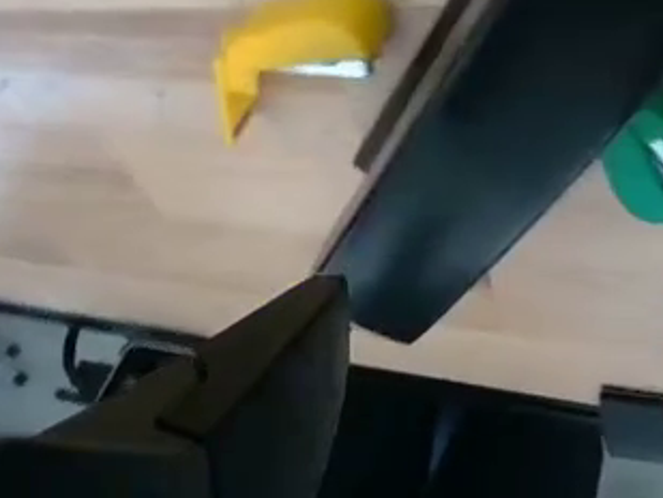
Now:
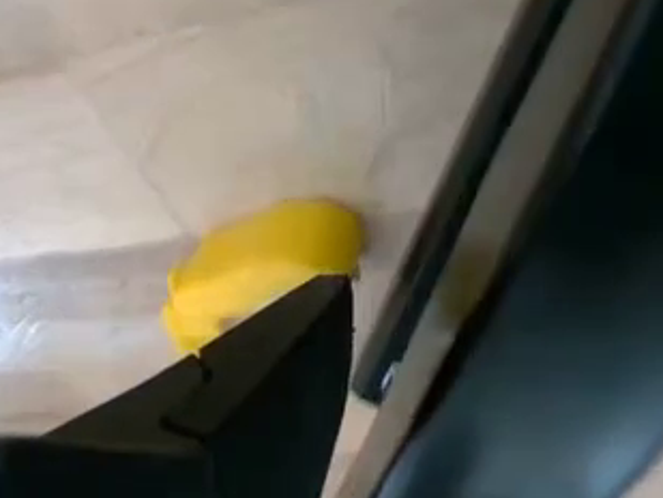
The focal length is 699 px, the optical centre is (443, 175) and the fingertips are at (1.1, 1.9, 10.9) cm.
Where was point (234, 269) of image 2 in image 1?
[282, 29]
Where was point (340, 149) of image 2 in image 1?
out of view
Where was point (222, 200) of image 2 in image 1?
out of view
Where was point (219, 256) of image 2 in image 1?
[270, 20]
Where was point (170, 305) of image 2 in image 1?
[223, 59]
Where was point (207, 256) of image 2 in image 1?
[259, 20]
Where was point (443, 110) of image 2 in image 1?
out of view
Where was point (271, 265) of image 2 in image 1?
[315, 26]
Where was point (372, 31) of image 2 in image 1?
out of view
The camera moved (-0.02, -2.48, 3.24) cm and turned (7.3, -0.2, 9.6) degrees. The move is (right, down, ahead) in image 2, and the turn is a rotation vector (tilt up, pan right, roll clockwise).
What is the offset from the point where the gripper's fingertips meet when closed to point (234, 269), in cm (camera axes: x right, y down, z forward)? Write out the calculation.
Same point in image 1: (282, 29)
Lens distortion: small
With the camera's turn undone = (282, 29) rotated by (-7.3, 0.2, -9.6) degrees = (273, 148)
Parallax in y = 148 - 269 = -121 px
Pixels from centre = 148 - 175 = -27 px
Depth = (focal length * move down - pixels from centre * move ahead) / parallax = (699 * (-2.48) - (-27) * 3.24) / (-121) = (-1733.52 - (-87.48)) / (-121) = -1646.04 / (-121) = 13.6 cm
Right of the camera = (x - centre x) * depth / focal length = (234 - 443) * 13.6 / 699 = -4.1 cm
Down from the camera = (y - centre y) * depth / focal length = (269 - 175) * 13.6 / 699 = 1.8 cm
From the fingertips = (right, down, depth) - fingertips = (-4.1, 1.8, 13.6) - (1.1, 1.9, 10.9) = (-5.2, -0.1, 2.7) cm
Would closing now pinch that exact spot? no
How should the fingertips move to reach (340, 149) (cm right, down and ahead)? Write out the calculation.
Same point in image 1: out of view, so can't triangulate
Depth: about 12.7 cm
Right of the camera = (x - centre x) * depth / focal length = (340 - 443) * 12.7 / 699 = -1.9 cm
Down from the camera = (y - centre y) * depth / focal length = (149 - 175) * 12.7 / 699 = -0.5 cm
From the fingertips = (right, down, depth) - fingertips = (-1.9, -0.5, 12.7) - (1.1, 1.9, 10.9) = (-3.0, -2.4, 1.8) cm
Would closing now pinch that exact spot? no
